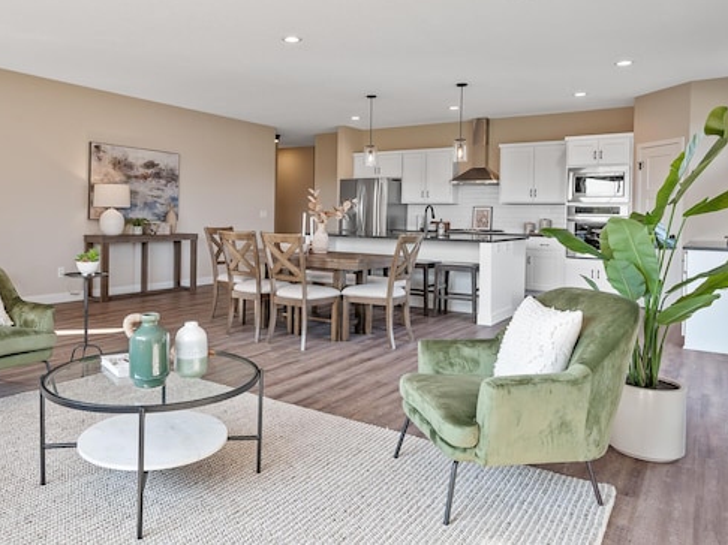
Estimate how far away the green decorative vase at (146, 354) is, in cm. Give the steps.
Endpoints: (149, 311), (149, 388)
True size ≈ 29.9 cm
Size in the image = 388 - 311 = 77 px
Focal length ≈ 580 px
Distance = focal length × true size / size in the image = 580 × 29.9 / 77 = 225.2 cm
